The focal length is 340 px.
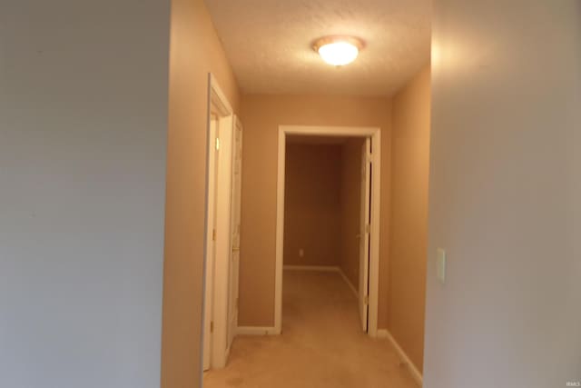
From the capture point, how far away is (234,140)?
9.77 feet

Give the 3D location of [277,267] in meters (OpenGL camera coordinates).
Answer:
(-0.14, -0.76, -3.51)

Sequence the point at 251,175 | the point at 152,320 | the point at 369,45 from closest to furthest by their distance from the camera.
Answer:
1. the point at 152,320
2. the point at 369,45
3. the point at 251,175

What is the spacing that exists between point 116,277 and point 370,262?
107 inches

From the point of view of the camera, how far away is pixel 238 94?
3.28 metres

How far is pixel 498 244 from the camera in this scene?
3.14 ft

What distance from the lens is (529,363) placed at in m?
0.82

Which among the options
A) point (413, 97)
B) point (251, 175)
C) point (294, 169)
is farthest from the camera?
point (294, 169)

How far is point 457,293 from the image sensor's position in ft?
3.93

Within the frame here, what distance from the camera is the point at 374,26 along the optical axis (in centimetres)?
211

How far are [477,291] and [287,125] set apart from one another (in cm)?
274

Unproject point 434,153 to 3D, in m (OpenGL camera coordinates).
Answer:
(0.61, 0.17, -1.44)

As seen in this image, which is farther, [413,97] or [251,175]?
[251,175]

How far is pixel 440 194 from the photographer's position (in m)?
1.36

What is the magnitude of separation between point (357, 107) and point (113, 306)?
2943 millimetres

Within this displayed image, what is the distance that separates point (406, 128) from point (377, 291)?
167 cm

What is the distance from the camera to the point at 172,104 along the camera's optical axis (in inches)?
56.2

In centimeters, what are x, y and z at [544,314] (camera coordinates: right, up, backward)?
(58, -28, -77)

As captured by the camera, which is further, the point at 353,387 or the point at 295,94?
the point at 295,94

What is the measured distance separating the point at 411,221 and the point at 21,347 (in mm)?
2679

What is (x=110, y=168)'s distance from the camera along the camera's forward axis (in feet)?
4.56

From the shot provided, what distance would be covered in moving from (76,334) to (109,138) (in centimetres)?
81

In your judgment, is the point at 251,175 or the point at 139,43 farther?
the point at 251,175
